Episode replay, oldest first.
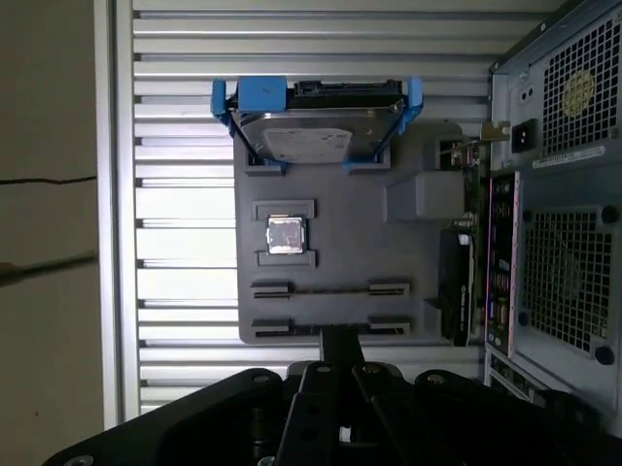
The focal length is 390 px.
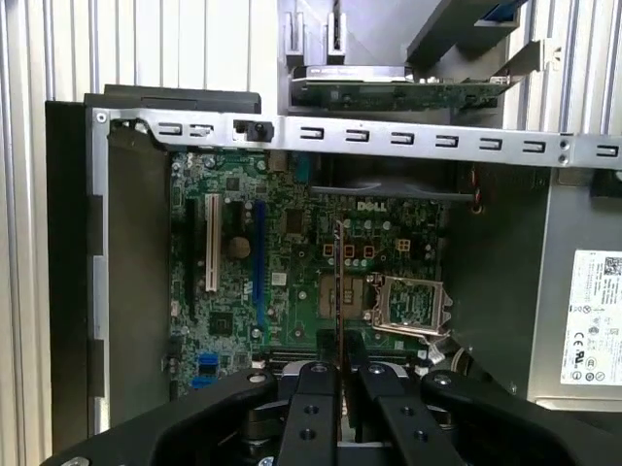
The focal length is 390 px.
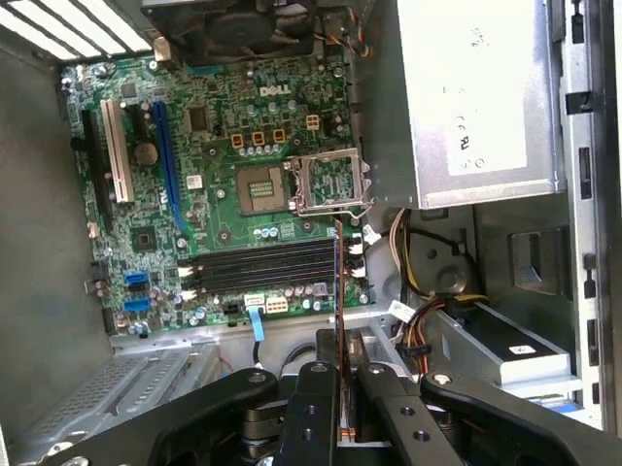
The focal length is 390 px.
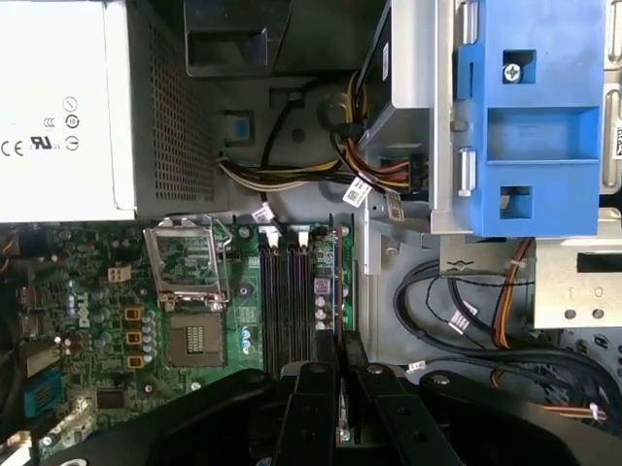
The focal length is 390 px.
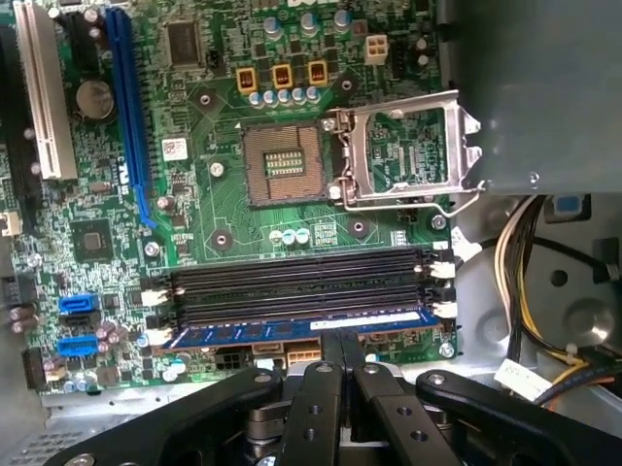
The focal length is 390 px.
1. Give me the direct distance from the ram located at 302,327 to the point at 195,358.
My estimate is 71 mm.
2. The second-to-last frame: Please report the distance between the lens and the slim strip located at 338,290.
277 mm.
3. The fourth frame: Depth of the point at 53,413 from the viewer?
Roughly 290 mm from the viewpoint.
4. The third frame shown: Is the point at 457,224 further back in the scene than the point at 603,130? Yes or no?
yes
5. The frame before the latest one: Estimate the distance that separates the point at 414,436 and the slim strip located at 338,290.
About 198 mm apart.
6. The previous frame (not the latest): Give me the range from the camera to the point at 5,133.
Maybe 135 mm.
